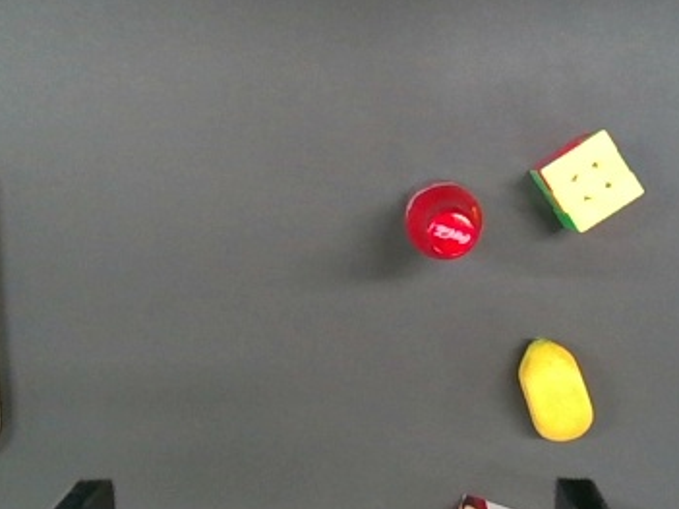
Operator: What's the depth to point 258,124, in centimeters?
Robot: That's 61.0 cm.
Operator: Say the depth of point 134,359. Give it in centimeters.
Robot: 64.2 cm, roughly.
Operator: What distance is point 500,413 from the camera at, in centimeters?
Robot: I'd say 62.4 cm.
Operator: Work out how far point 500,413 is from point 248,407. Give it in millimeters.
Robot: Somewhere around 212 mm.
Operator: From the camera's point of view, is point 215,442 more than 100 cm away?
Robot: no
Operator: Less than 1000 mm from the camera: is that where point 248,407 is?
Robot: yes
